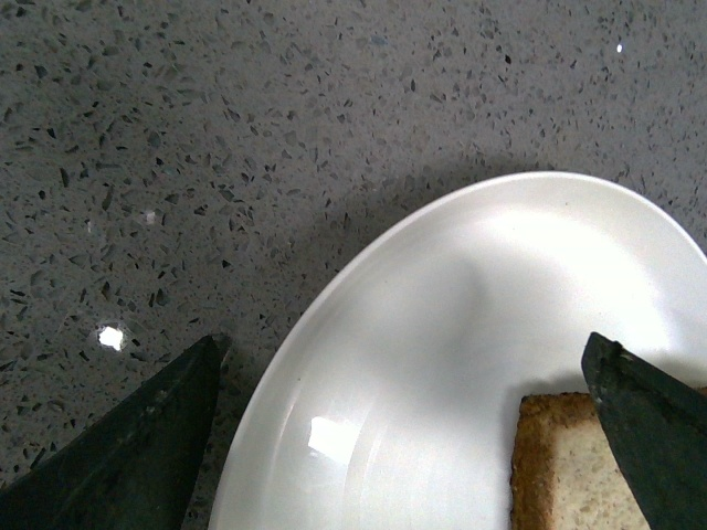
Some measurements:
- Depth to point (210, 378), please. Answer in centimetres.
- 9.4 cm
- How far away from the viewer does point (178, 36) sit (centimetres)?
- 9.4 cm
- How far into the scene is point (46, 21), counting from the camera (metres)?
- 0.085 m
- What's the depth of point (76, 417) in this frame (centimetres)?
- 9.0 cm
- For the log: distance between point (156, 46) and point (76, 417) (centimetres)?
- 7.9 cm
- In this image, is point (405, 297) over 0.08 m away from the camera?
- yes
